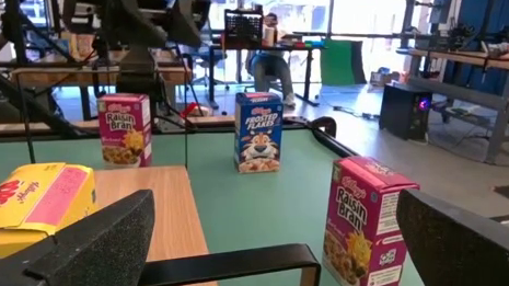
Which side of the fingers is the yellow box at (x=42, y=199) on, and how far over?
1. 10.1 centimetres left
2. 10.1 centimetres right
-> 1
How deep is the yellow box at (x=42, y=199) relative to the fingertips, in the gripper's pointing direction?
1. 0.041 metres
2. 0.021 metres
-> 1
